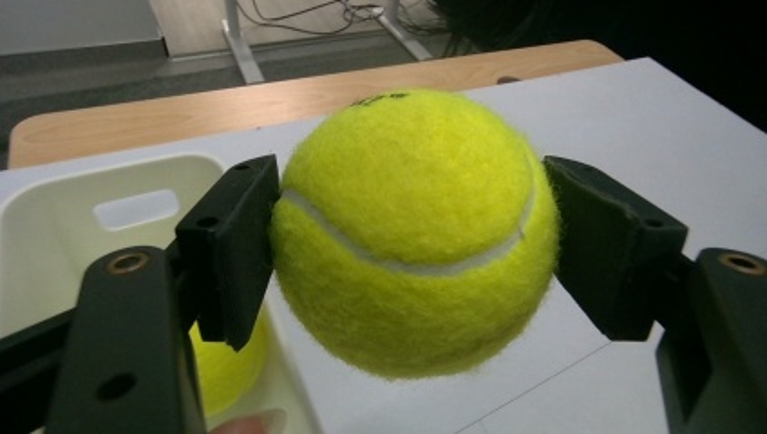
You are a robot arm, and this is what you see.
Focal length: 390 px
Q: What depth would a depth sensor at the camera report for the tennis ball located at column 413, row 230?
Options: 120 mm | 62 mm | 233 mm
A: 62 mm
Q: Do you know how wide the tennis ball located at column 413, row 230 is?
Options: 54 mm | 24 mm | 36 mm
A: 54 mm
